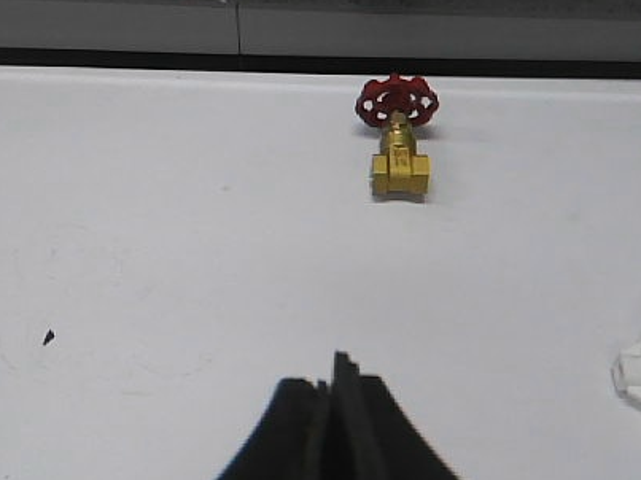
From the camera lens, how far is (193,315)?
418mm

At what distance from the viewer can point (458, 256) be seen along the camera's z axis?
1.465 feet

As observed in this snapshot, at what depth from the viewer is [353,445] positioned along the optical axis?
0.10 metres

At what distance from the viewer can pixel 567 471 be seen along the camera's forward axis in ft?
1.19

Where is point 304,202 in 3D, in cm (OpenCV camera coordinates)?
(-1.0, -2.3, 47.3)

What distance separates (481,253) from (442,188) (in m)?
0.06

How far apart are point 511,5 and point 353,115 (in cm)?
12.5

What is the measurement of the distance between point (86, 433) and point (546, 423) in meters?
0.22

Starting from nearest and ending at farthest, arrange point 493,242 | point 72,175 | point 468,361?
point 468,361, point 493,242, point 72,175

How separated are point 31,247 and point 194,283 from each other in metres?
0.10

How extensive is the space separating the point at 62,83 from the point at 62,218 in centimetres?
12.8

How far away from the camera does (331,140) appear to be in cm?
51.0

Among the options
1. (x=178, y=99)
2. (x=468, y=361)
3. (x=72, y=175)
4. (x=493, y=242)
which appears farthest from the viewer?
(x=178, y=99)

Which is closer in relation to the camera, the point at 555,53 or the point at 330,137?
the point at 330,137

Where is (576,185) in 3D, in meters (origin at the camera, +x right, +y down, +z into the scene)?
(0.159, -0.034, 0.485)

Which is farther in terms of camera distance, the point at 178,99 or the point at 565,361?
the point at 178,99

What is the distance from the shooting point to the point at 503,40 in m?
0.54

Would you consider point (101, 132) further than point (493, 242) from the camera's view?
Yes

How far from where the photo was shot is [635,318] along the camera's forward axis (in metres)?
0.42

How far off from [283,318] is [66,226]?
0.14 meters

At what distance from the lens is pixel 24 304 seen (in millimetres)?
420

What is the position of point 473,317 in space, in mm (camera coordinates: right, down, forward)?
(82, 42, 419)

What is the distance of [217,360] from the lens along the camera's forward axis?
399 mm
